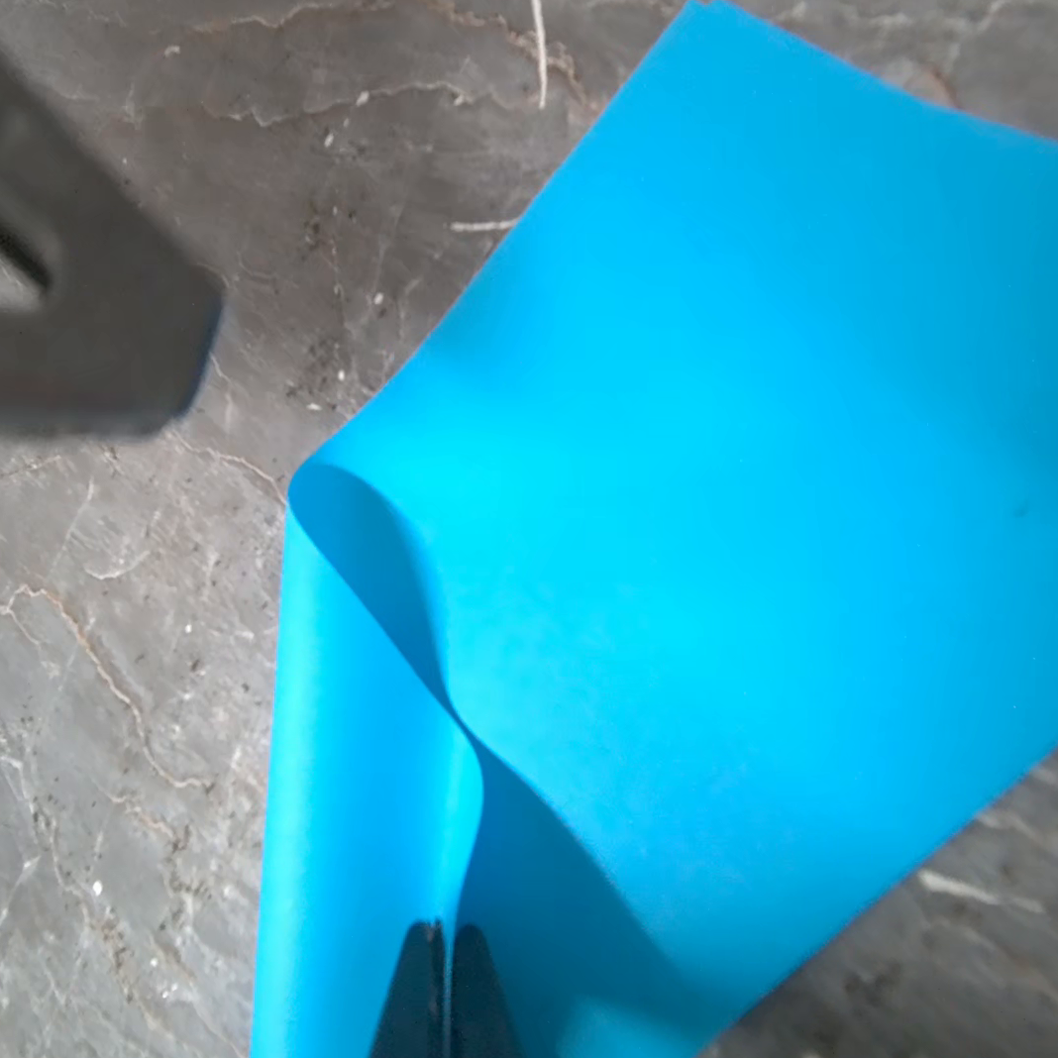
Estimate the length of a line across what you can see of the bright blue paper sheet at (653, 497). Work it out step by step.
Physical size ~ 9.8 cm
Opposite edges: (471, 284), (945, 839)
Size in the image = sqrt((945 - 471)**2 + (839 - 284)**2) = 730 px
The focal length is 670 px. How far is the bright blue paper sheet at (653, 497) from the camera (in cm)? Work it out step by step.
Distance from the camera = focal length * physical size / size in the image = 670 * 9.8 / 730 = 9.0 cm
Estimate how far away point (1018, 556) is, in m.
0.076
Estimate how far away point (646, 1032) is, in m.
0.085
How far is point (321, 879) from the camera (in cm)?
10.3
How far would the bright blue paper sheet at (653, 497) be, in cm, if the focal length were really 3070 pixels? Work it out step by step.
Distance from the camera = focal length * physical size / size in the image = 3070 * 9.8 / 730 = 41.2 cm
